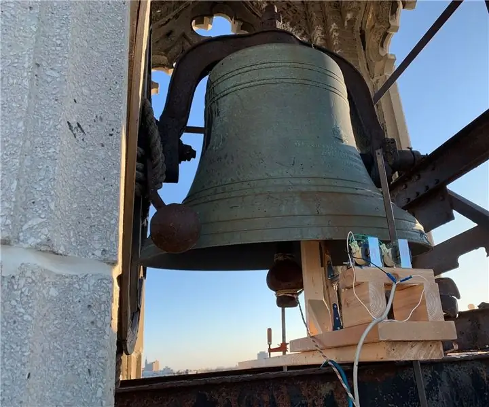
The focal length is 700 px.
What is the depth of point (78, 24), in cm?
144.1
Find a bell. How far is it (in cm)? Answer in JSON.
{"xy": [279, 166], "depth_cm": 229.5}
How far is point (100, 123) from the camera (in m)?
1.415
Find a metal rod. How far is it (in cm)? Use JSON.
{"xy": [386, 196], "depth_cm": 195.9}
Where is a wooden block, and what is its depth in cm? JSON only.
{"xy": [350, 353], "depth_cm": 186.6}
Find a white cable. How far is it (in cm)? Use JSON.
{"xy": [363, 340], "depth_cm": 161.8}
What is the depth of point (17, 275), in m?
1.258
